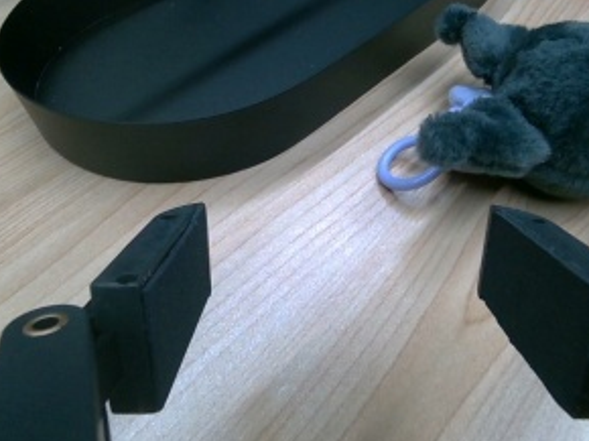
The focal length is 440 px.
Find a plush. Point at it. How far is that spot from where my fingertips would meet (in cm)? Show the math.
Where the fingertips would meet: pixel (340, 238), depth: about 11.4 cm
Plush: pixel (575, 127), depth: about 13.7 cm
Ahead = object depth - fingertip depth = 13.7 - 11.4 = 2.3 cm
Right of the fingertips: about 7.6 cm
Down from the fingertips: about -3.3 cm
Total distance = sqrt(ahead^2 + right^2 + down^2) = sqrt(2.3^2 + 7.6^2 + (-3.3)^2) = 8.6 cm
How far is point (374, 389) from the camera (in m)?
0.125
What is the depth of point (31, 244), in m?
0.157
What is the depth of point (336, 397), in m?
0.124
